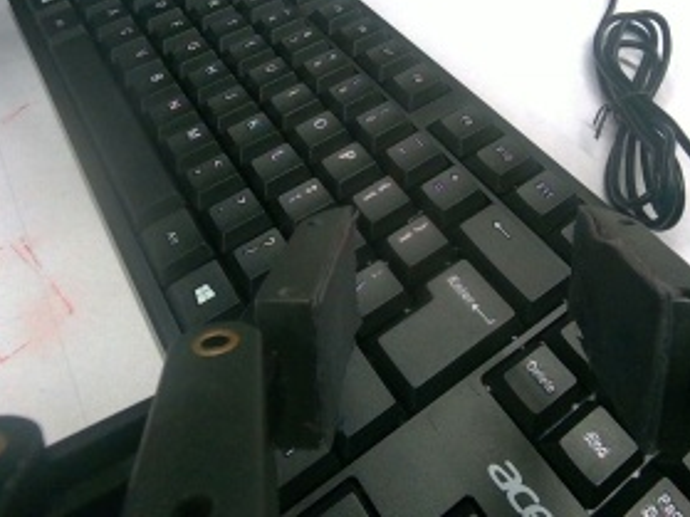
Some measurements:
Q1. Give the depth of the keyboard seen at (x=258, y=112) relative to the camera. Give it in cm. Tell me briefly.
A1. The keyboard seen at (x=258, y=112) has a depth from the camera of 19.1 cm.

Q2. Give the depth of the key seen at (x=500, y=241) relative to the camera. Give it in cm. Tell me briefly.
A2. The key seen at (x=500, y=241) has a depth from the camera of 15.3 cm.

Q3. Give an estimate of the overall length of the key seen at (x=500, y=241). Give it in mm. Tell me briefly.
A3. A ruler laid along the key seen at (x=500, y=241) would read about 34 mm.

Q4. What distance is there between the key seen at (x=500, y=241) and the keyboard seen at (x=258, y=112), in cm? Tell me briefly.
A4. Going straight from the key seen at (x=500, y=241) to the keyboard seen at (x=258, y=112) covers 9.9 cm.

